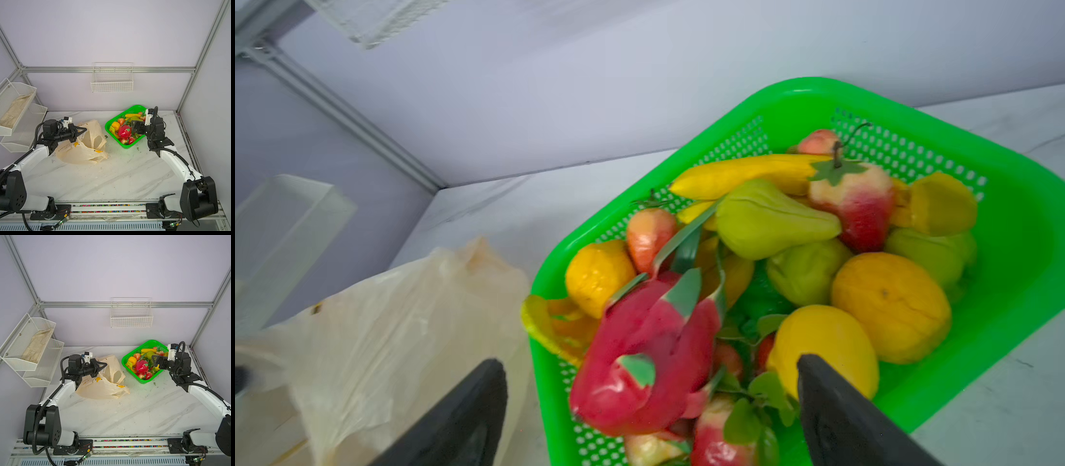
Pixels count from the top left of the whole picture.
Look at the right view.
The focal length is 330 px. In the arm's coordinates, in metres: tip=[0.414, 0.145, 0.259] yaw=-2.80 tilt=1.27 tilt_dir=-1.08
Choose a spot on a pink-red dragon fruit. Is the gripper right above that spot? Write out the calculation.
Pink-red dragon fruit: pixel (650, 348)
Spot straight below the gripper: (757, 454)
Error right in the picture: about -0.046 m
Error up in the picture: about 0.048 m
Picture right, in the arm's axes = (cos(yaw), sin(yaw)) = (cos(-2.80), sin(-2.80)) = (-0.942, -0.335)
Picture up, in the arm's axes = (-sin(yaw), cos(yaw)) = (0.335, -0.942)
Move = error right * picture right + error up * picture up = -0.046 * (-0.942, -0.335) + 0.048 * (0.335, -0.942) = (0.059, -0.030) m
Target = tip + move = (0.414, 0.145) + (0.059, -0.030) = (0.473, 0.115) m
Distance to move = sqrt(0.059^2 + (-0.030)^2) = 0.066 m
Lined up (within 0.02 m)? 0.066 >= 0.02, so no
